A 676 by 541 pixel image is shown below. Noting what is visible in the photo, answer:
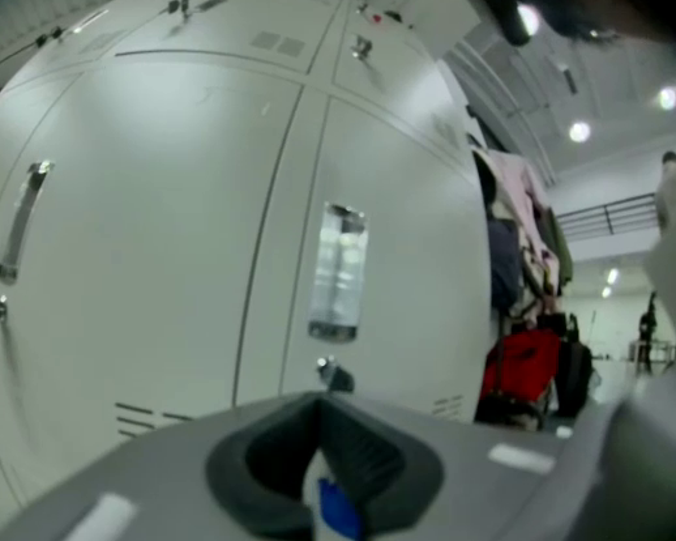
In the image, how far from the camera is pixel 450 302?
0.708ft

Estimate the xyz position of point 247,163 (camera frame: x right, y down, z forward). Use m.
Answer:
(-0.068, -0.085, 0.136)

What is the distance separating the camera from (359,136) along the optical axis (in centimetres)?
19.6

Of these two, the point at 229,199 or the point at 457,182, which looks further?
the point at 457,182

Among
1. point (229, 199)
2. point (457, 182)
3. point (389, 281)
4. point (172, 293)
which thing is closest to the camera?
point (172, 293)

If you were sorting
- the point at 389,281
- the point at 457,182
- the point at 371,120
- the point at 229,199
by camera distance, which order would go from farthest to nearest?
the point at 457,182 > the point at 371,120 > the point at 389,281 > the point at 229,199

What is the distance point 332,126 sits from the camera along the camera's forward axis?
182 mm

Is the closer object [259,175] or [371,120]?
[259,175]

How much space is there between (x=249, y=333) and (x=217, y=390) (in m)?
0.04

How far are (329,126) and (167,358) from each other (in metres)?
0.24

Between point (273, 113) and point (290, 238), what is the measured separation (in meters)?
0.13

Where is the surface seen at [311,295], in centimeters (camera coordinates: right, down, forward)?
(-1.9, 1.8, 14.1)

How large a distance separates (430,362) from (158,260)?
255 millimetres

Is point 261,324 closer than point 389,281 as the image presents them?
Yes

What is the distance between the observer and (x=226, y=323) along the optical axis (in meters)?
0.11

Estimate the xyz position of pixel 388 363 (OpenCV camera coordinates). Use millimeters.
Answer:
(47, 82, 163)

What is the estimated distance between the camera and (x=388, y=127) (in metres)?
0.22

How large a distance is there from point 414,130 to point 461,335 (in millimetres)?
283

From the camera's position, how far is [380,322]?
166mm

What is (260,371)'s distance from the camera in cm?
11.5

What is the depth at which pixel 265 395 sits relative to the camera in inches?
4.47

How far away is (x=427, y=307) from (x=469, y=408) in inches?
7.27

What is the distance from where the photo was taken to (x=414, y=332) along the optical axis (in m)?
0.18
